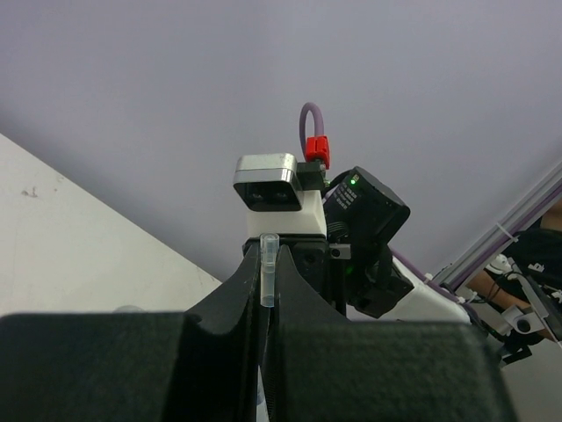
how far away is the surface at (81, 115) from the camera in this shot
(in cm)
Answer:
Estimated at 68.9 centimeters.
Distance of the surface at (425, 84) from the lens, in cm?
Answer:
About 58.7 centimeters from the camera.
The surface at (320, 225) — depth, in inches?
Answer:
I'd estimate 9.7 inches.
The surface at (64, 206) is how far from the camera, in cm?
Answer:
I'd estimate 62.7 centimeters.
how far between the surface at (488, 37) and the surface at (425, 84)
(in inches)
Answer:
Somewhere around 4.4 inches.
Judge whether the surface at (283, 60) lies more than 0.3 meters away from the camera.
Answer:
Yes
